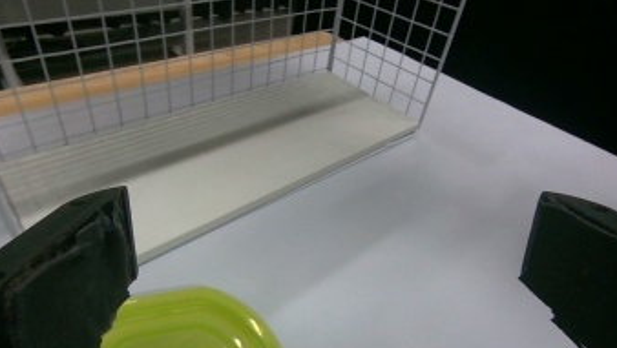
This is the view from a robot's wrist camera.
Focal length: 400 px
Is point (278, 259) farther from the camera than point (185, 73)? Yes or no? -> No.
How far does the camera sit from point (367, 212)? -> Its depth is about 35.3 cm.
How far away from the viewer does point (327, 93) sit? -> Maybe 49.2 cm.
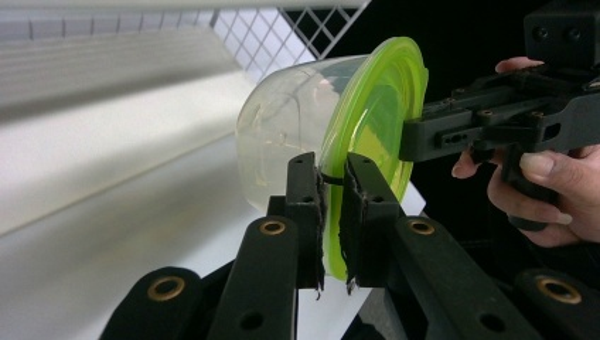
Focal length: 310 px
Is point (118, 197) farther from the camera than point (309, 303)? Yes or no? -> No.
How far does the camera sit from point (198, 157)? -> Its depth is about 33.0 cm.
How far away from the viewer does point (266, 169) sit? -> Maybe 17.1 cm.
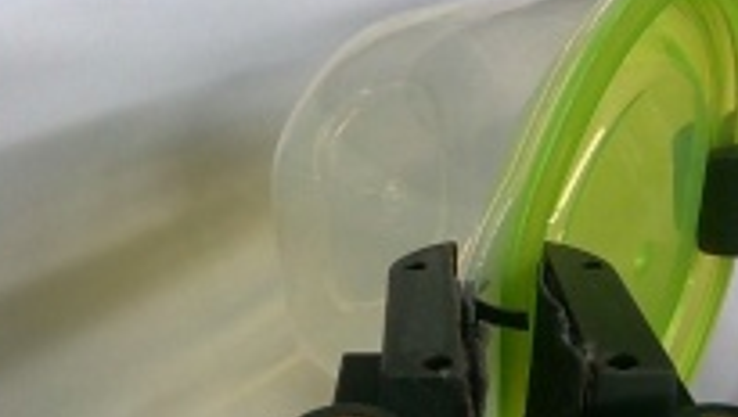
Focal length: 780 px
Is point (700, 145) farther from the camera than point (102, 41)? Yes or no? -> No.
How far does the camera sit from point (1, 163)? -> Its depth is about 18.9 cm.
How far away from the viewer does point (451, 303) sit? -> Maybe 9.2 cm.
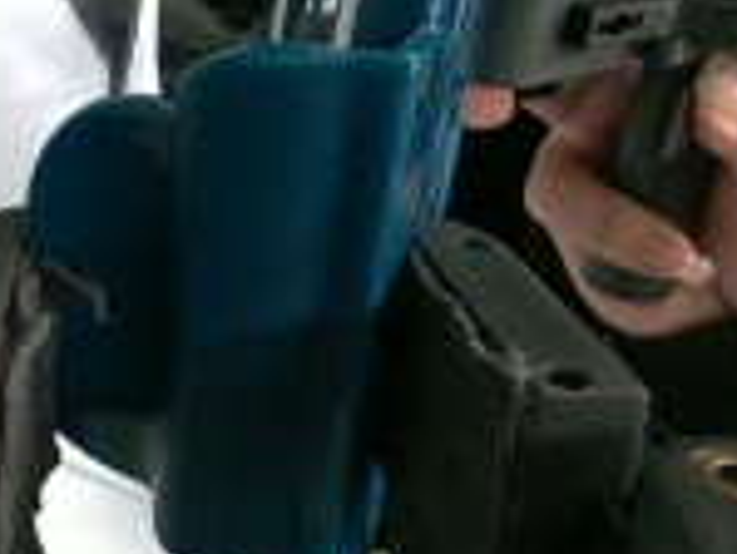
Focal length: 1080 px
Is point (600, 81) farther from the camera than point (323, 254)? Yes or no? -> Yes.
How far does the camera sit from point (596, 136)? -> Its depth is about 30.5 cm.
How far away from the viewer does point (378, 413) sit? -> Maybe 10.3 cm.
